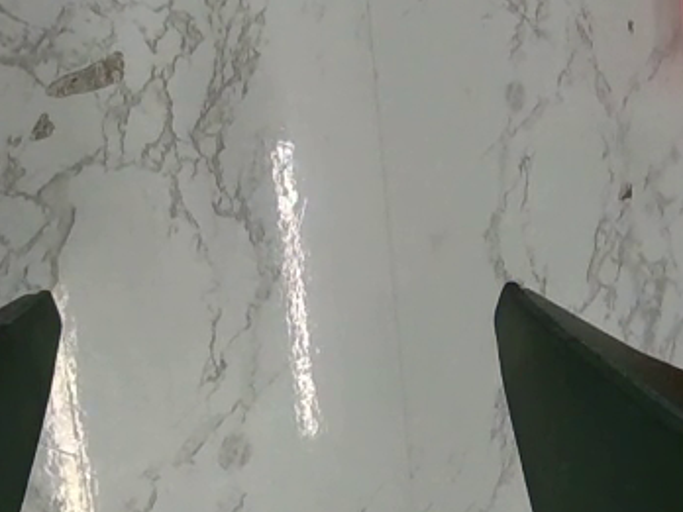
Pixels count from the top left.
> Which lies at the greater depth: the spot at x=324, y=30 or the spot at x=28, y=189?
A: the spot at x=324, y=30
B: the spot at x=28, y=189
A
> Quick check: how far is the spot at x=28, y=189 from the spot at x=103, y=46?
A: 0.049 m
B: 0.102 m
A
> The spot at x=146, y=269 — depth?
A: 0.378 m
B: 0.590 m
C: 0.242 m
C
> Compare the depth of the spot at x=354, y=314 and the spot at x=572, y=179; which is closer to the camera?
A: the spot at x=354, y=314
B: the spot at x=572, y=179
A
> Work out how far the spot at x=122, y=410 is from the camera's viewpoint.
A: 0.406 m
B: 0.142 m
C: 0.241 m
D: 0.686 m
C
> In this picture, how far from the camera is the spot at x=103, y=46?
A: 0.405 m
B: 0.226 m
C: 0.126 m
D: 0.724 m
B
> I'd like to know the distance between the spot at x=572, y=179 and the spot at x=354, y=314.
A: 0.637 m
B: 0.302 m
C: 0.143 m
C
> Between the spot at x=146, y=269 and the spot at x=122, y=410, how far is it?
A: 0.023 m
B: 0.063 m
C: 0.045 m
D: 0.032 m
C
